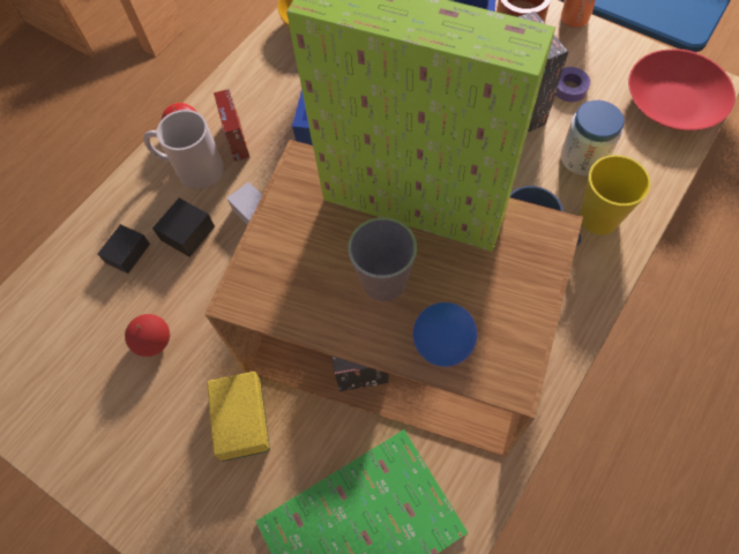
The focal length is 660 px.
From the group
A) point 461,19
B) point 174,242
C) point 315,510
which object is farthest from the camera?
point 174,242

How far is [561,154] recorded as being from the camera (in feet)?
3.452

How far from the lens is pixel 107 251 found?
3.253ft

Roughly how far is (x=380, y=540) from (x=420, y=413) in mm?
169

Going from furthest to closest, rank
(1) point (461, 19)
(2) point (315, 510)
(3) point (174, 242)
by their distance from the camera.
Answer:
(3) point (174, 242) → (2) point (315, 510) → (1) point (461, 19)

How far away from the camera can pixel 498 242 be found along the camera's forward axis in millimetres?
762

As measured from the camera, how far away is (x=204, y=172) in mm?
1038

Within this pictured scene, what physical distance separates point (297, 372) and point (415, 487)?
225 millimetres

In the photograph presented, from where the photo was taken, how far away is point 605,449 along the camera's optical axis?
5.524ft

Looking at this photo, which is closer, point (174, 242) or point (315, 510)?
point (315, 510)

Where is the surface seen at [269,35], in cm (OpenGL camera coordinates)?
(-18.3, 44.4, -121.1)

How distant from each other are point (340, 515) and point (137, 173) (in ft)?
2.087

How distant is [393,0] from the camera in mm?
540

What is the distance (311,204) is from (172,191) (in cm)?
37.3

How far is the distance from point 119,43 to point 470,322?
217.8cm

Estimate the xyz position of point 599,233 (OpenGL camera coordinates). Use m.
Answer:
(0.353, 0.066, -0.996)

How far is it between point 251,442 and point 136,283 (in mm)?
323

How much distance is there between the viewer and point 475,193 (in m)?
0.666

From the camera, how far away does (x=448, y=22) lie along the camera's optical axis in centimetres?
52.7

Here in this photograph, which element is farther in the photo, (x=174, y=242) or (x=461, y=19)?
(x=174, y=242)

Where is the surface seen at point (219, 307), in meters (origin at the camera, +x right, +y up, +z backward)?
(-0.168, -0.034, -0.741)

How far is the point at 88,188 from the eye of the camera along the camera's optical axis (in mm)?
2110
